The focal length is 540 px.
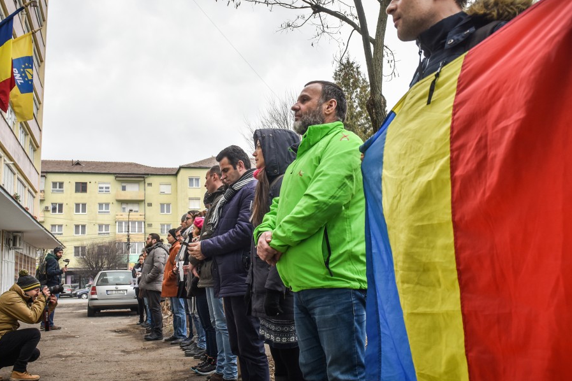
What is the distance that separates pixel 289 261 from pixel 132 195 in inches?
3028

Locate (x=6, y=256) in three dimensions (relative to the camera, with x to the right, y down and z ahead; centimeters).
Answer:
(-1594, 376, 3161)

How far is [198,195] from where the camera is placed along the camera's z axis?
77.0 m

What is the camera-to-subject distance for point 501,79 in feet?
5.79

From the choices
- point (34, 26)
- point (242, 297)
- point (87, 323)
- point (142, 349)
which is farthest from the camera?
point (34, 26)

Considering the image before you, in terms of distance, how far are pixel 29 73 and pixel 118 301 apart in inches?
393

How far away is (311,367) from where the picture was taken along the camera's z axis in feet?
10.6

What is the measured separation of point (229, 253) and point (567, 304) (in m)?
3.82

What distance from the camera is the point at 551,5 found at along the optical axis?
167 centimetres

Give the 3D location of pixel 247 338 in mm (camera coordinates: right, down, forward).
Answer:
(-315, 1226, 4513)

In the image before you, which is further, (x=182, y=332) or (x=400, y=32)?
(x=182, y=332)

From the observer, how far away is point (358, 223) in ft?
10.6

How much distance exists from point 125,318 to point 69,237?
59951mm

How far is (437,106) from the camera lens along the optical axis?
2091 mm

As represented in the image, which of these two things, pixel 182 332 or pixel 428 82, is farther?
pixel 182 332

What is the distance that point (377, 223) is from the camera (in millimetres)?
2782

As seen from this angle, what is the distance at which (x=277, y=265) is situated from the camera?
331 centimetres

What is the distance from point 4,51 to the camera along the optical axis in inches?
458

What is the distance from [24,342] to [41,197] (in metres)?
71.0

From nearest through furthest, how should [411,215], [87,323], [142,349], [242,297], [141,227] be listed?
[411,215]
[242,297]
[142,349]
[87,323]
[141,227]

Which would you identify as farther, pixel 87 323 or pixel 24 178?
pixel 24 178

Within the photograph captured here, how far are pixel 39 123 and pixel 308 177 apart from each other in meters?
39.6

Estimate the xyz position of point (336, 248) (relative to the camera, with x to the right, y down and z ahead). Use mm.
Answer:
(290, 335, 3116)
